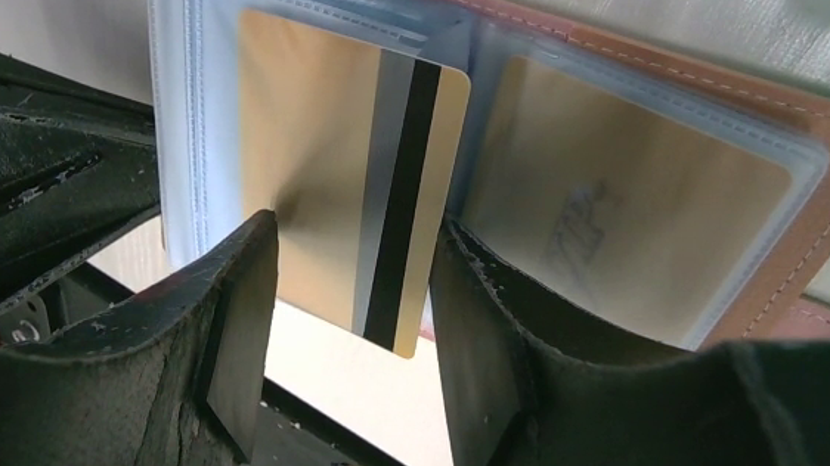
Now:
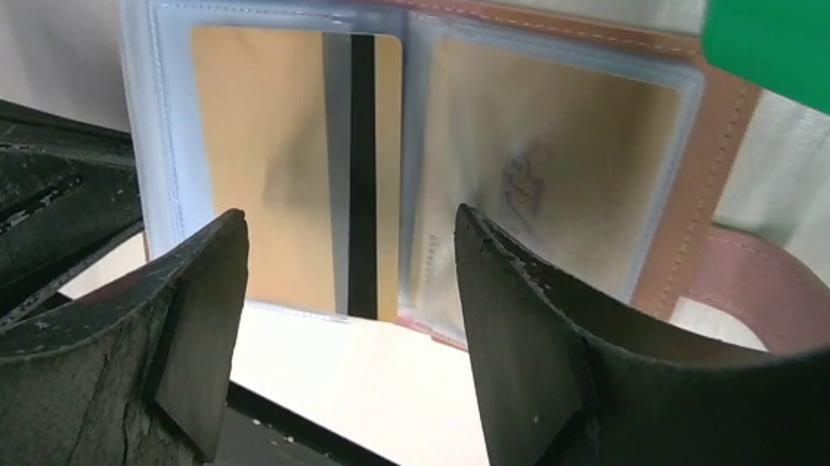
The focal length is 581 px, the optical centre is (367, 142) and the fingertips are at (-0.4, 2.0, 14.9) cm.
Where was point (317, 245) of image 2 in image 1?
[347, 257]
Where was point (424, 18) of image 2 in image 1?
[501, 29]
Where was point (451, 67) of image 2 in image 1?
[520, 91]
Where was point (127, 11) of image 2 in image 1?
out of view
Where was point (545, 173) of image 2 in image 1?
[608, 223]
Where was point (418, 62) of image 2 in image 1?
[484, 81]
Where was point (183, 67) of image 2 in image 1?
[219, 51]
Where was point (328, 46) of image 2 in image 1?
[387, 58]
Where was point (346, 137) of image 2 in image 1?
[393, 153]
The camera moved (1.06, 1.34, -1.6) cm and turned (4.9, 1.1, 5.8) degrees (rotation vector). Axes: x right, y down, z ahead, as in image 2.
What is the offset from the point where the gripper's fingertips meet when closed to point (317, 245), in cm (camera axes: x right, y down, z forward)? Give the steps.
Same point in image 1: (347, 257)
Lens distortion: small
With the camera's turn undone = (347, 257) rotated by (-4.9, -1.1, -5.8) degrees = (350, 312)
Shift in y = 312 - 245 = 67 px
Pixels from centre = 312 - 142 = 170 px
Depth = (focal length · move down - pixels from centre · move ahead) / shift = (581 · 1.34 - 170 · (-1.6)) / 67 = (778.54 - (-272)) / 67 = 1050.54 / 67 = 15.7 cm
Right of the camera = (x - centre x) · depth / focal length = (317 - 367) · 15.7 / 581 = -1.4 cm
Down from the camera = (y - centre y) · depth / focal length = (245 - 142) · 15.7 / 581 = 2.8 cm
Offset = (right, down, depth) - fingertips = (-1.4, 2.8, 15.7) - (-0.4, 2.0, 14.9) = (-1.0, 0.8, 0.8) cm
Between the fingers? maybe
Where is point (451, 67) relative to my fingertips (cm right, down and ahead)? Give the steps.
Same point in image 1: (520, 91)
Lens distortion: small
With the camera's turn undone = (520, 91) rotated by (-4.9, -1.1, -5.8) degrees = (504, 126)
Shift in y = 126 - 67 = 59 px
Pixels from centre = 126 - 142 = -16 px
Depth = (focal length · move down - pixels from centre · move ahead) / shift = (581 · 1.34 - (-16) · (-1.6)) / 59 = (778.54 - 25.6) / 59 = 752.94 / 59 = 12.8 cm
Right of the camera = (x - centre x) · depth / focal length = (451 - 367) · 12.8 / 581 = 1.9 cm
Down from the camera = (y - centre y) · depth / focal length = (67 - 142) · 12.8 / 581 = -1.7 cm
Offset = (right, down, depth) - fingertips = (1.9, -1.7, 12.8) - (-0.4, 2.0, 14.9) = (2.3, -3.7, -2.1) cm
Between the fingers? no
